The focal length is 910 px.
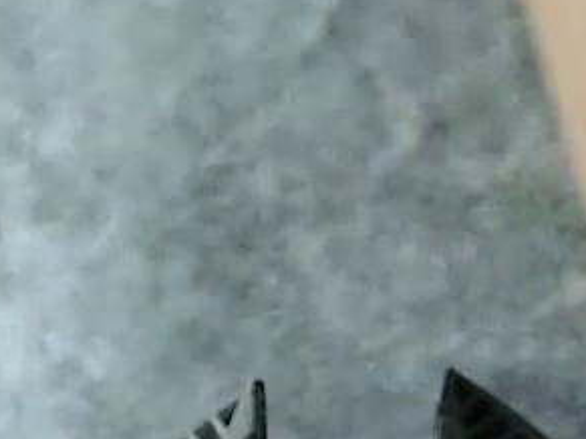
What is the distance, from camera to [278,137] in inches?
5.00

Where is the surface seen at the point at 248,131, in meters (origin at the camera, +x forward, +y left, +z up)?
(0.127, 0.006, 0.012)

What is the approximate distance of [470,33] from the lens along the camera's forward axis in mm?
122

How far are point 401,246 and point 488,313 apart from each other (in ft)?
0.05

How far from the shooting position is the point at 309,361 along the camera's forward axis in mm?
131

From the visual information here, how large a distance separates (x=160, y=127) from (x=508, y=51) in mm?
48

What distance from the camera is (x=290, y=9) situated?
0.12 meters

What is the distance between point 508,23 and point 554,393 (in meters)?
0.05

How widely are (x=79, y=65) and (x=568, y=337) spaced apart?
78 mm

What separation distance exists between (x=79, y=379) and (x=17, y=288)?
0.052 feet

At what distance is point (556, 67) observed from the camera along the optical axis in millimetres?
118

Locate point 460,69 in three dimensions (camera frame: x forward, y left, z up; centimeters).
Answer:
(12.3, -2.3, 2.0)

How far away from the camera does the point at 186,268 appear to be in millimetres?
131

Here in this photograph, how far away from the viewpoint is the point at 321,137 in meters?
0.13

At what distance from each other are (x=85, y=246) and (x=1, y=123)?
0.02 meters

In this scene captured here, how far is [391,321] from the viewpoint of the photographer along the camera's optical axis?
12.9 cm

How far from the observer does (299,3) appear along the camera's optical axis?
0.407 ft

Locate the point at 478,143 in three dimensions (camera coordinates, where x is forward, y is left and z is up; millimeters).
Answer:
(124, -25, 10)
